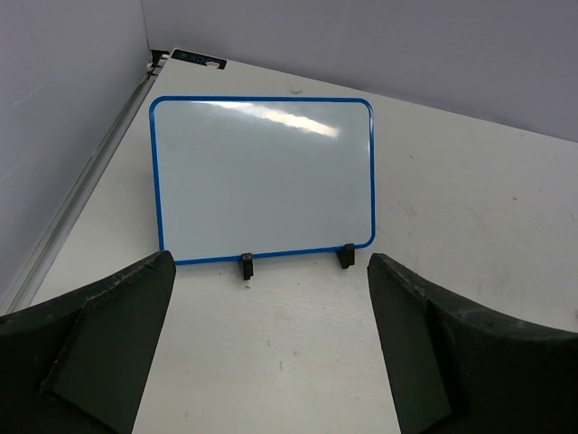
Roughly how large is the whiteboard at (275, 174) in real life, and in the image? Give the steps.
Real size ~ 29.4 cm
Edges: (154, 181), (373, 170)
Size in the image = sqrt((373 - 154)**2 + (181 - 170)**2) = 219 px
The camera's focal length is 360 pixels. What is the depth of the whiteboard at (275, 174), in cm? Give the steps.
Depth = focal length * real size / size in the image = 360 * 29.4 / 219 = 48.3 cm
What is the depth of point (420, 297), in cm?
9.5
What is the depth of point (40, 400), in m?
0.070
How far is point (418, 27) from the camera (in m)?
0.644
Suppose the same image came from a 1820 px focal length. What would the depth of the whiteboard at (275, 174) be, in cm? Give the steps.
Depth = focal length * real size / size in the image = 1820 * 29.4 / 219 = 244.3 cm
